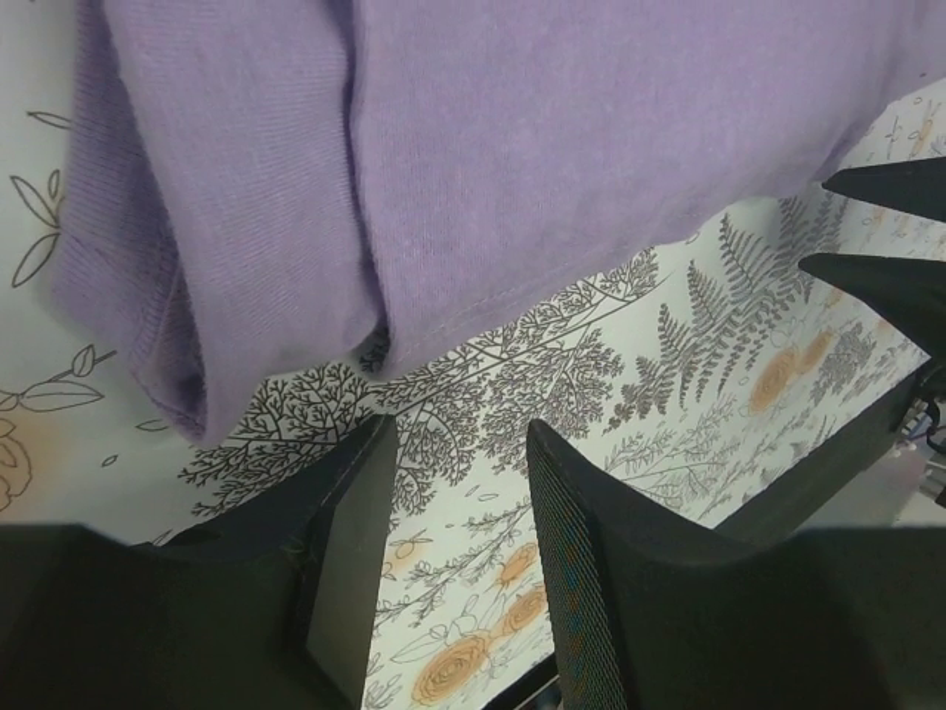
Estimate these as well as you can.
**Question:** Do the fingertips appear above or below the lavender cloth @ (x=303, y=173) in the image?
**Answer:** below

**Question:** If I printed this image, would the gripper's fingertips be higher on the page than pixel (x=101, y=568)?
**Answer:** yes

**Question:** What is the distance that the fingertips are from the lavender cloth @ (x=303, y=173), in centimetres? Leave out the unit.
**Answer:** 8.0

